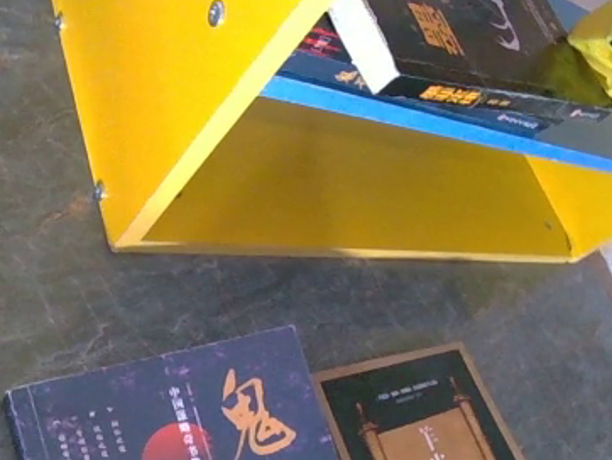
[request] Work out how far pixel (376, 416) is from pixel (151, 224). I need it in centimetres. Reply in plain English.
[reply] It comes to 17.2 cm.
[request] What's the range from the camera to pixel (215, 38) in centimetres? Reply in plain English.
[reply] About 28.5 cm from the camera.
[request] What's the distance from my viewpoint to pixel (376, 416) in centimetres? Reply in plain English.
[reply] I'd estimate 38.8 cm.
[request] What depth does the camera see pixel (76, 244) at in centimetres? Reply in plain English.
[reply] Estimated at 34.5 cm.
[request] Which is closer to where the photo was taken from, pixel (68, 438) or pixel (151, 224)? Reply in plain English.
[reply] Going with pixel (68, 438).
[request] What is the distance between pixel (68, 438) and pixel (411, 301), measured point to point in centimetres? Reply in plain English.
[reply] I'd say 28.5 cm.
